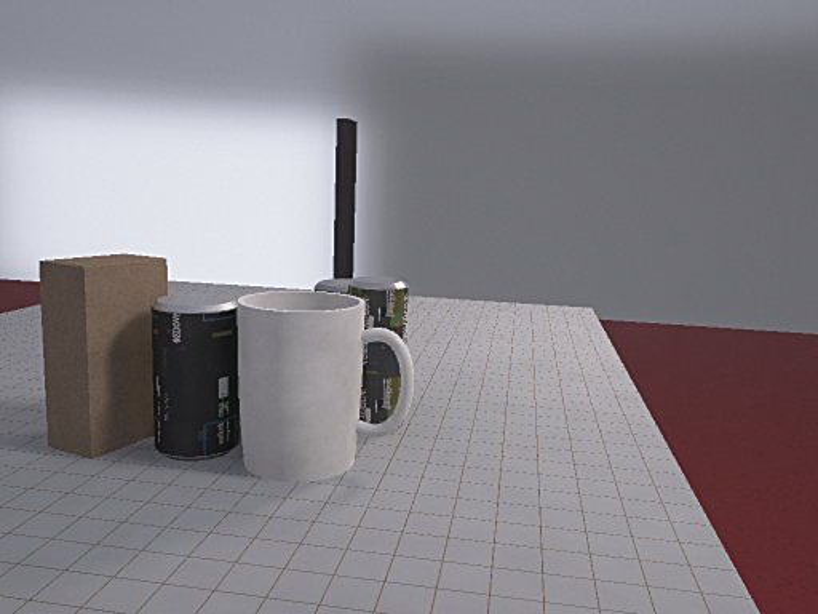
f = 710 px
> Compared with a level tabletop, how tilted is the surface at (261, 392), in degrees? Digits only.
88
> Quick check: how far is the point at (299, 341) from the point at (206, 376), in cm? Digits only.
9
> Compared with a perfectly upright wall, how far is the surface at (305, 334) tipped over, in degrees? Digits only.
0
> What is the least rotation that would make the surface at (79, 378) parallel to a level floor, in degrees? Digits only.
90
